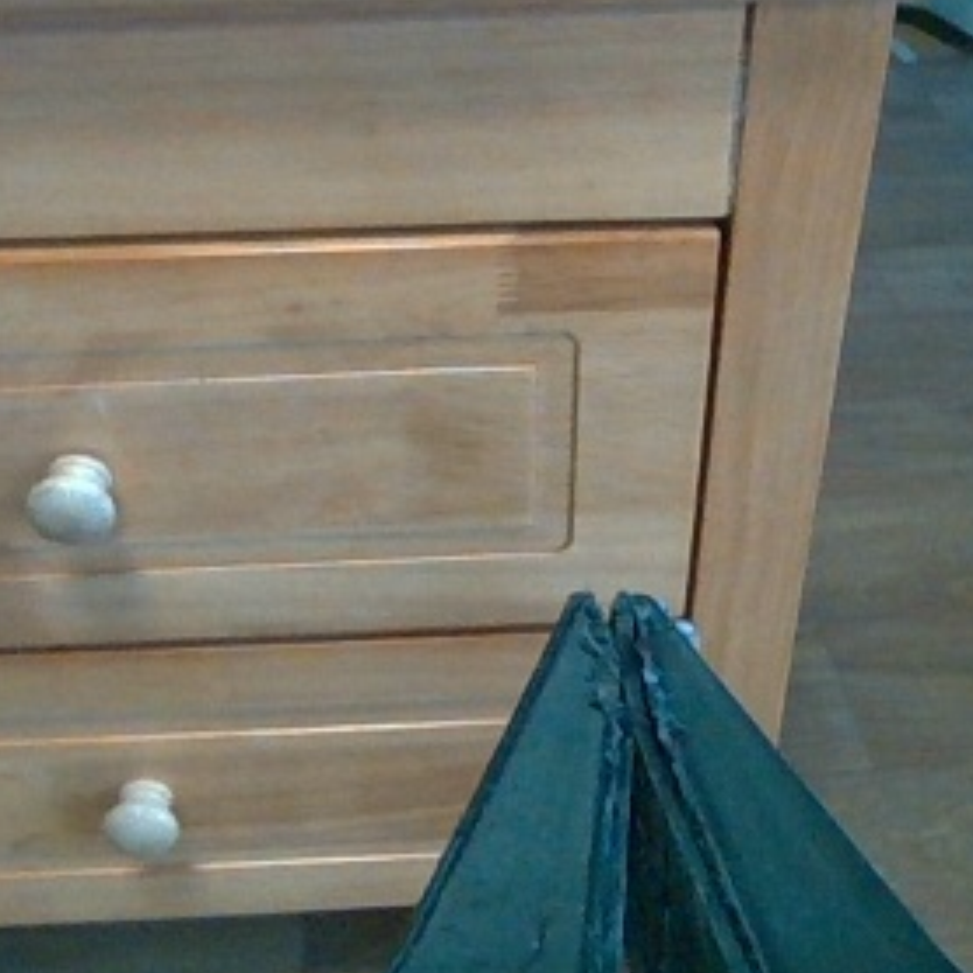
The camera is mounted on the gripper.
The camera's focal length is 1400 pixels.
width of the knob at <68, 509>? Reply in plain English.
=> Something like 2.4 centimetres.
What distance separates the knob at <68, 509> from the camera? Reply in plain English.
=> Estimated at 39.0 centimetres.
